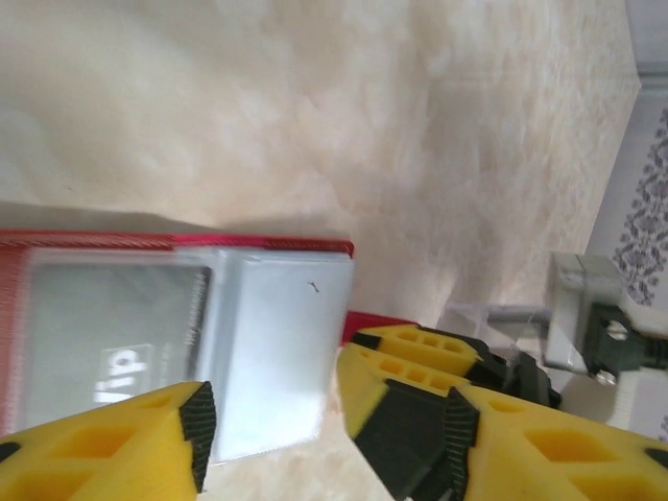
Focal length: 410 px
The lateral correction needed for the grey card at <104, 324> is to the left.
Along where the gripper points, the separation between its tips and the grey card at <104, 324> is 35 millimetres.
